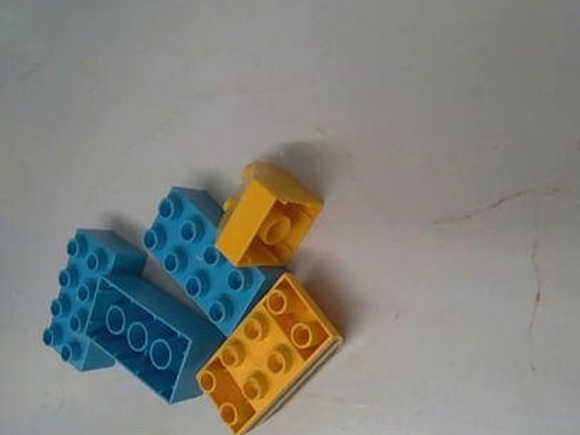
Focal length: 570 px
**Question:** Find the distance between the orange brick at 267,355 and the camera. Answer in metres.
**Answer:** 0.209 meters

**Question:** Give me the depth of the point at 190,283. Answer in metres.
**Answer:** 0.235 meters

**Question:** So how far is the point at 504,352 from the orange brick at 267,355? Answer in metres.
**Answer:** 0.086 meters

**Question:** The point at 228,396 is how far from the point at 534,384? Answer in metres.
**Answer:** 0.118 meters

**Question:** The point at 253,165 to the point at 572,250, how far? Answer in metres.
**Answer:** 0.120 meters

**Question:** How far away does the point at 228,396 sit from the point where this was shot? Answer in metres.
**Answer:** 0.225 meters

